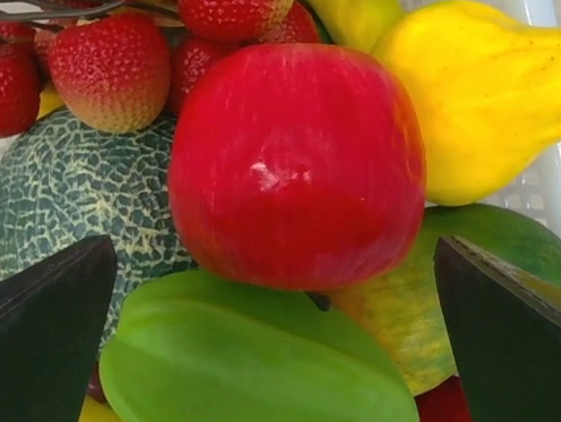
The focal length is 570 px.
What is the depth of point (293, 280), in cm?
15.3
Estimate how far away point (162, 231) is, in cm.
19.5
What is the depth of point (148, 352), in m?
0.165
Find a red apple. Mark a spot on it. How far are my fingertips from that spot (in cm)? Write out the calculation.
Where the fingertips would meet: at (274, 253), depth ≈ 14.8 cm
Red apple: at (299, 164), depth ≈ 14.5 cm
Forward = object depth - fingertip depth = 14.5 - 14.8 = -0.3 cm
Right of the fingertips ≈ 0.6 cm
Down from the fingertips ≈ -2.3 cm
Total distance = √(forward² + right² + down²) = √((-0.3)² + 0.6² + (-2.3)²) = 2.4 cm
